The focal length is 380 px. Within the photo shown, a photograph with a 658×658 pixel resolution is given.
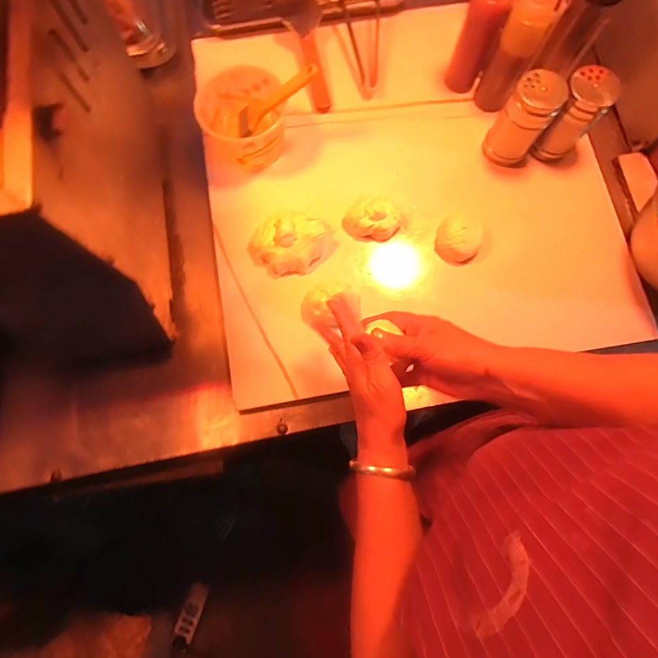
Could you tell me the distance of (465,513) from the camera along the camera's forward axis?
28.3 centimetres

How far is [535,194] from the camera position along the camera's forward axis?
0.565 meters

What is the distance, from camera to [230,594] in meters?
1.084

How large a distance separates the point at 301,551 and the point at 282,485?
0.201 meters

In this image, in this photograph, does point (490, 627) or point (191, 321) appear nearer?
point (490, 627)

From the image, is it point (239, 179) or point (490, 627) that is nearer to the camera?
point (490, 627)

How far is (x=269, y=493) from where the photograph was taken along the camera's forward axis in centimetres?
120.3

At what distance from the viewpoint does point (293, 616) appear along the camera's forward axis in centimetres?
109.9

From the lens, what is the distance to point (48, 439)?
0.488m

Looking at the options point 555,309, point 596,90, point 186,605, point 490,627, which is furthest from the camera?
point 186,605

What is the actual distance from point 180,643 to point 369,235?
1.154 m

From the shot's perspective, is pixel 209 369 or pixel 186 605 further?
pixel 186 605

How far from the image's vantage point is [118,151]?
42.7 centimetres

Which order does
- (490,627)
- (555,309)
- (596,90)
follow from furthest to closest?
(555,309), (596,90), (490,627)

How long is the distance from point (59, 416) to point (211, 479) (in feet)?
2.464

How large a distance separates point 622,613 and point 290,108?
25.33 inches

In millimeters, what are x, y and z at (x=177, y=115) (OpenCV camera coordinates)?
(-245, -345, 613)

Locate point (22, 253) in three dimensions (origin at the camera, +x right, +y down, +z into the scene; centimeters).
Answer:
(-37.1, -9.1, 45.9)

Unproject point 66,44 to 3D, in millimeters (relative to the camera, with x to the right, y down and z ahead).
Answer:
(-238, -257, 341)

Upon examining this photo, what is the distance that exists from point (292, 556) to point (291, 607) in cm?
12.6

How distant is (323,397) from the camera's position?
49.0 centimetres

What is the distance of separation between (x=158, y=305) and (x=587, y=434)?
441mm

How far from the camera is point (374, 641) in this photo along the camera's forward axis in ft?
0.937
